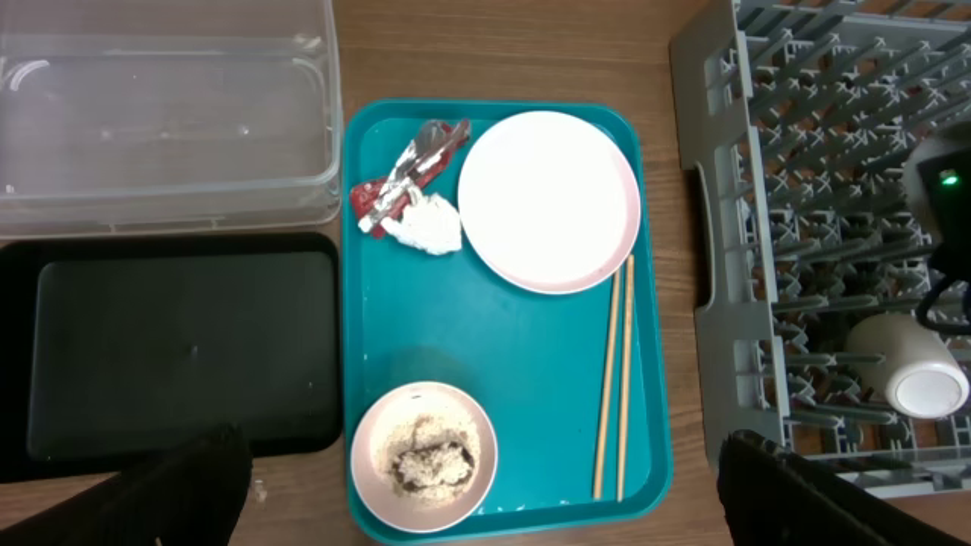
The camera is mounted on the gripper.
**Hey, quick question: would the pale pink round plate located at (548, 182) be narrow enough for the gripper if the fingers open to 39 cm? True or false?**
true

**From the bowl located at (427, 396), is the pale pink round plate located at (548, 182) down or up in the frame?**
up

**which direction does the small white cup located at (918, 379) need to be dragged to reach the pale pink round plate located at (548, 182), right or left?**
left

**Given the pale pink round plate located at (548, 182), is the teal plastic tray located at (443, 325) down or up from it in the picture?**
down

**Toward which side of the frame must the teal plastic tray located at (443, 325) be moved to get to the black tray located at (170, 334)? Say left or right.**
left

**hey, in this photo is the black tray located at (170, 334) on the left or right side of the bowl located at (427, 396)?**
left

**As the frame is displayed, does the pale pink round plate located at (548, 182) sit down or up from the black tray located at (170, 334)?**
up

